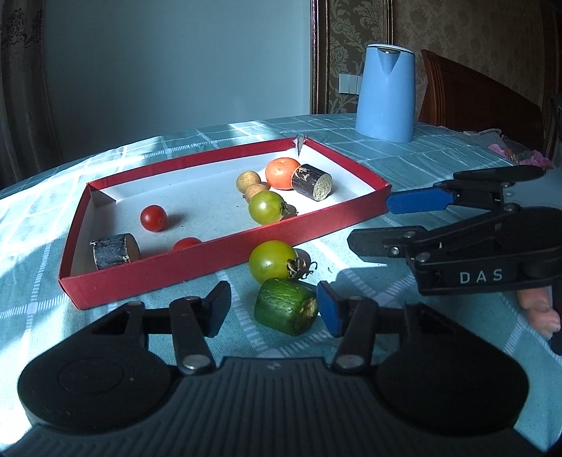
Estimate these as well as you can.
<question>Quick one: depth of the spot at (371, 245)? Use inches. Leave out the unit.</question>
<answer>6.2</answer>
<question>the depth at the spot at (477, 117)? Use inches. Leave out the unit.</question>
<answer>46.2</answer>
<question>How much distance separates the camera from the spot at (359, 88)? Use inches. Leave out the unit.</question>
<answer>39.9</answer>
